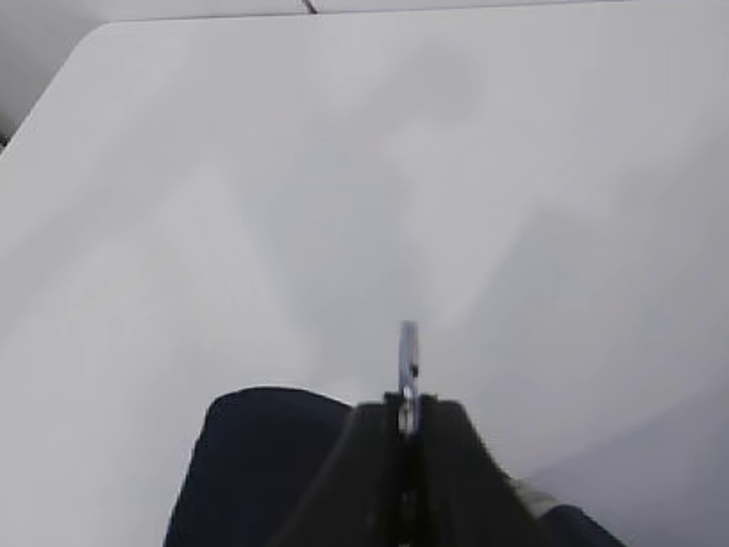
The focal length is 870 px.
farther target (the point at (159, 118), the point at (653, 256)) ... the point at (159, 118)
depth to the point at (265, 168) ... 0.568 m
estimated depth of the point at (45, 4) ... 0.785 m
depth to the point at (274, 131) ... 0.584 m
nearer the camera, the point at (397, 222) or the point at (206, 181) ... the point at (397, 222)
